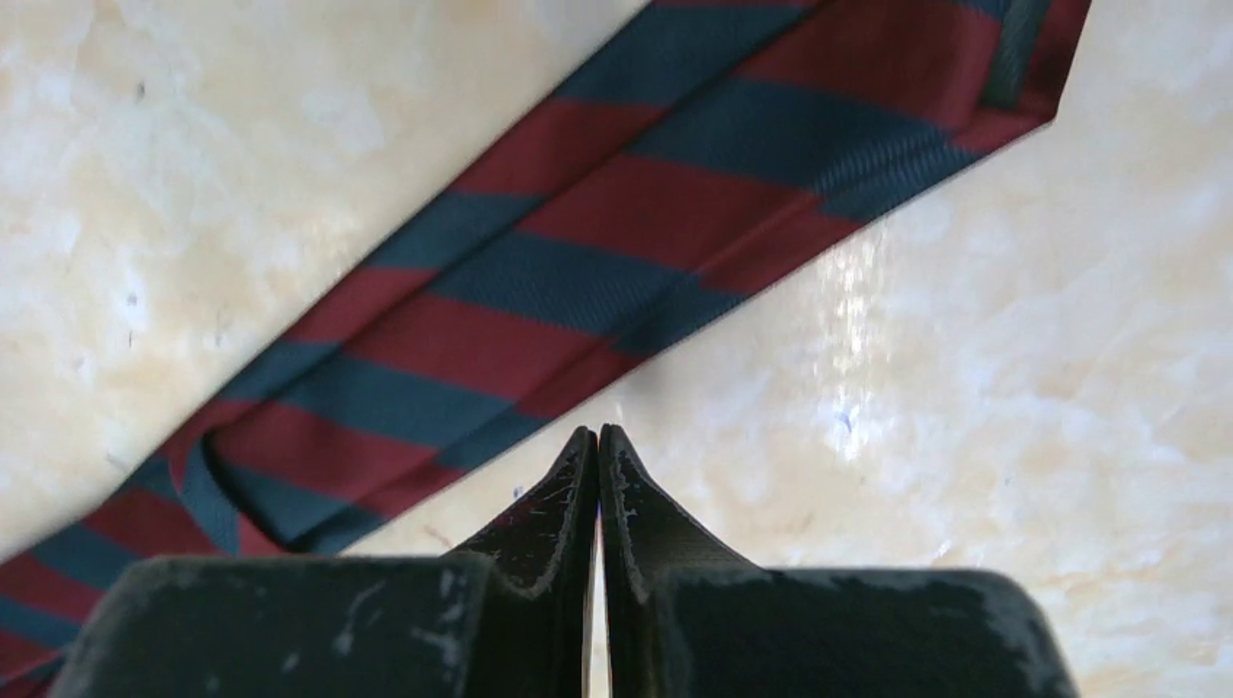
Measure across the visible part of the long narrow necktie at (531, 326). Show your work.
Actual size: about 6.1 cm
Endpoints: (448, 189), (577, 402)
Size in pixels = sqrt((577 - 448)^2 + (402 - 189)^2) = 249 px
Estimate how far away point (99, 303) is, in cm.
16.8
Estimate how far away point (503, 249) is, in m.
0.149
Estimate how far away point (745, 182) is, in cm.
13.6
